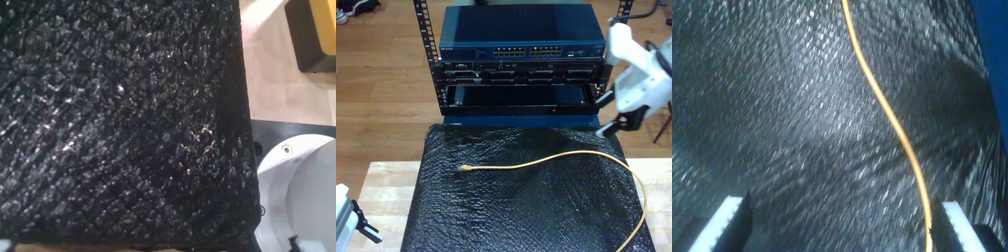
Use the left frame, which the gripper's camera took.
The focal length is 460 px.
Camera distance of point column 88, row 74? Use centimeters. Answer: Approximately 24.9cm.
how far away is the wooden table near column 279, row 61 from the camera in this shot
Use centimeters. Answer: Approximately 40.3cm.
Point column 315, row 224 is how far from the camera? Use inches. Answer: Approximately 11.6in.
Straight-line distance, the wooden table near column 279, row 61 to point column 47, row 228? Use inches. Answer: Approximately 10.3in.
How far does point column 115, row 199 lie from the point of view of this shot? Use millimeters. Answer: Approximately 230mm.
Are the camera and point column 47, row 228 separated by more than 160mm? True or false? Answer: True.
